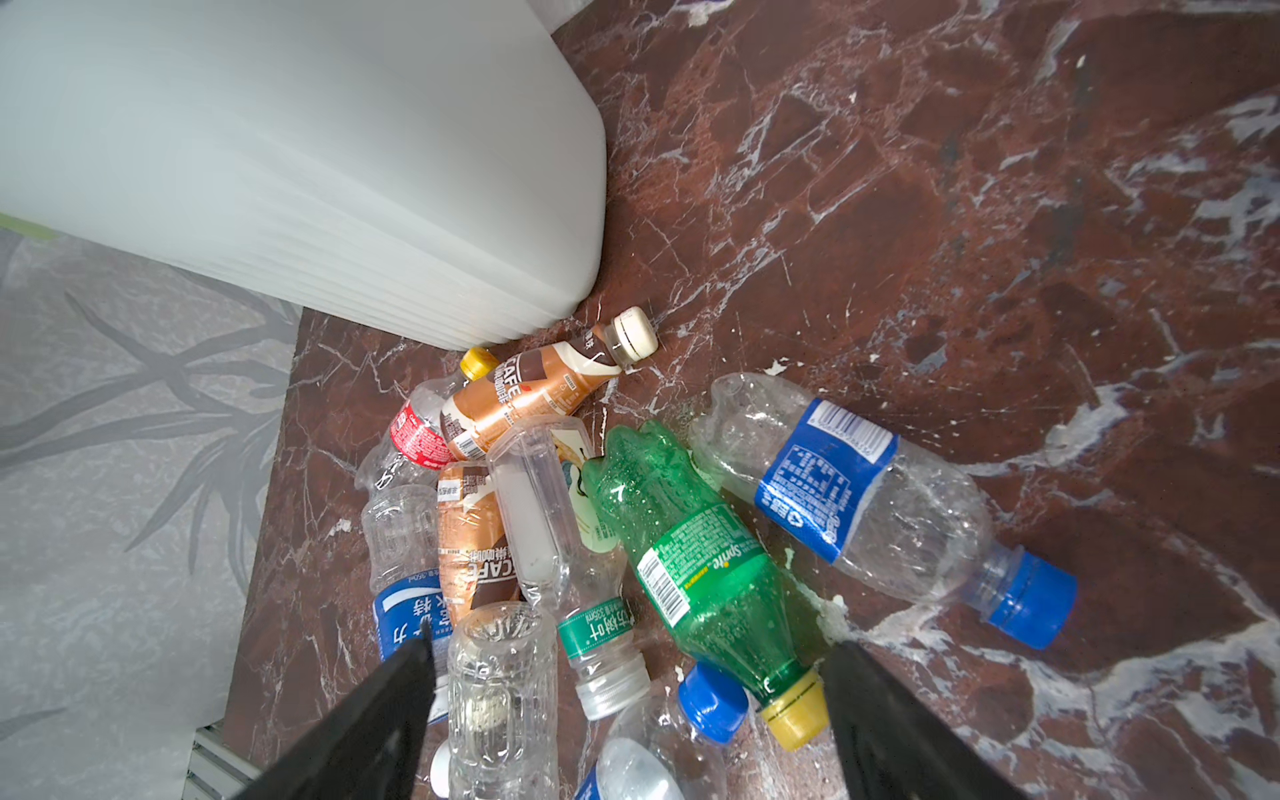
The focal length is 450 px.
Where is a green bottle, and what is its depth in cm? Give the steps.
Position in the image: (709, 576)
Endpoints: (661, 615), (765, 552)
Span in pixels = √((765 − 661)² + (615 − 552)²) = 122 px
Physical span ≈ 5.6 cm
Distance from the camera = focal length × physical span ÷ span in pixels = 450 × 5.6 ÷ 122 = 20.7 cm
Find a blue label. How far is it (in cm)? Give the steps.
Position in the image: (837, 451)
Endpoints: (792, 533), (856, 416)
Span in pixels = √((856 − 792)² + (533 − 416)²) = 133 px
Physical span ≈ 5.9 cm
Distance from the camera = focal length × physical span ÷ span in pixels = 450 × 5.9 ÷ 133 = 20.0 cm
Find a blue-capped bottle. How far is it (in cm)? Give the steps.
Position in the image: (860, 493)
Endpoints: (852, 574), (917, 447)
Span in pixels = √((917 − 852)² + (574 − 447)²) = 143 px
Physical span ≈ 6.1 cm
Distance from the camera = focal length × physical span ÷ span in pixels = 450 × 6.1 ÷ 143 = 19.2 cm
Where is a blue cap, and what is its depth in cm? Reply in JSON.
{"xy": [713, 698], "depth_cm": 20.7}
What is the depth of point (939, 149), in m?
0.244
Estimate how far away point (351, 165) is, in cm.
19.9
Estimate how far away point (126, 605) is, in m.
0.554
